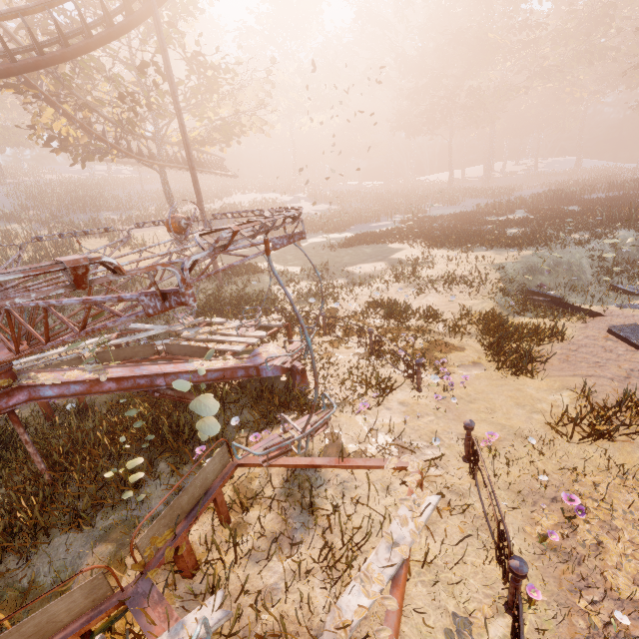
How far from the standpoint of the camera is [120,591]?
3.27 metres

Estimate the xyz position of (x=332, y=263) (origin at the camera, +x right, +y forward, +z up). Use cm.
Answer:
(78, 1845, 326)

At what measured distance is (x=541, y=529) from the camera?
3898mm

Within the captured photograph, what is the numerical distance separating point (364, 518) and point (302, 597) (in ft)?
4.12

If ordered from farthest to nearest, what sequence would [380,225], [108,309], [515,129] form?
1. [515,129]
2. [380,225]
3. [108,309]

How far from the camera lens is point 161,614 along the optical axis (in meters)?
3.04

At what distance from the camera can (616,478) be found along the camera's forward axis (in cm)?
445

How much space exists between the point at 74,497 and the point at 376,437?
5054 mm

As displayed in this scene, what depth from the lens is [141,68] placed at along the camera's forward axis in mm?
16609

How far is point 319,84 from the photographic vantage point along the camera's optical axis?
47500mm

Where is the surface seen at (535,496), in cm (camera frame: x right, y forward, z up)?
(296, 437, -242)

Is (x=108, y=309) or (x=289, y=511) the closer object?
(x=108, y=309)

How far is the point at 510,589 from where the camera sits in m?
3.15

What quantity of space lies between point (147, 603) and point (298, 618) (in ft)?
4.77

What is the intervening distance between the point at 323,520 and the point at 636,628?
328 cm

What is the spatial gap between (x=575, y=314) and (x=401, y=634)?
10133 mm

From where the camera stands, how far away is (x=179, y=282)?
1851mm

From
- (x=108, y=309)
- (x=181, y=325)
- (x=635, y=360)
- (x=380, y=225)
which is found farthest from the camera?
(x=380, y=225)

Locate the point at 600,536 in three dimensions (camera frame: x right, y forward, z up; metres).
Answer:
(3.32, 3.78, -2.57)

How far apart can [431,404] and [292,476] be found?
309 cm

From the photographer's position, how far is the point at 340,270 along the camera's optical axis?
16.7 metres

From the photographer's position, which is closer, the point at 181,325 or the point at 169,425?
the point at 169,425

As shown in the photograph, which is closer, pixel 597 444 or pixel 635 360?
pixel 597 444
